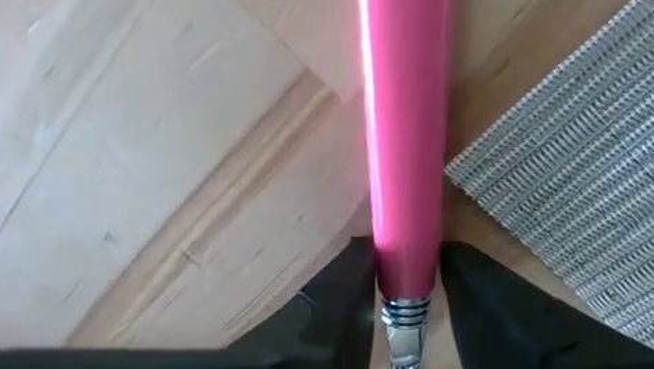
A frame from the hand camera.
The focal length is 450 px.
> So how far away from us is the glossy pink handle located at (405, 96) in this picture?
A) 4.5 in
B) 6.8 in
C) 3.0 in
C
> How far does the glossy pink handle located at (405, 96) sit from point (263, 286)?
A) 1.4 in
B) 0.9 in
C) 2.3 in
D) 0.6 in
C
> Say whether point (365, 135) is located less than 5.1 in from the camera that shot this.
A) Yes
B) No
A
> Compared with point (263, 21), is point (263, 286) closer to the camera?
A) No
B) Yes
A
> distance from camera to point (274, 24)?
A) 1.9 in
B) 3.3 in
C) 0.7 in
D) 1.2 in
B
